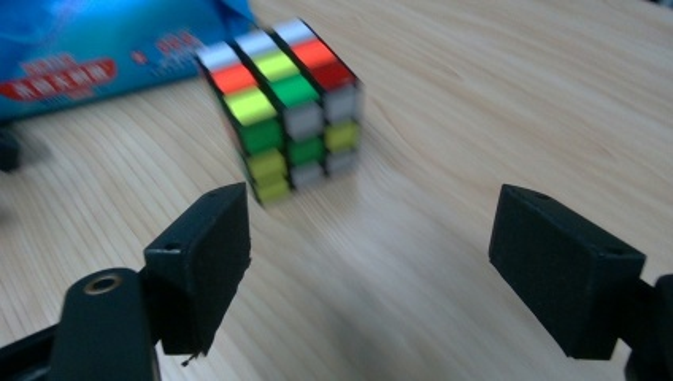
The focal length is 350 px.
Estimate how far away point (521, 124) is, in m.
0.202
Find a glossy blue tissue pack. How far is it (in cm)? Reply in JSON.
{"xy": [89, 51], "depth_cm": 19.0}
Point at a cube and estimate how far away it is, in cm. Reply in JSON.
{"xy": [286, 86], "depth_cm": 14.2}
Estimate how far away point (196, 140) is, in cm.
19.9
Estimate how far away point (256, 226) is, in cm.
16.6
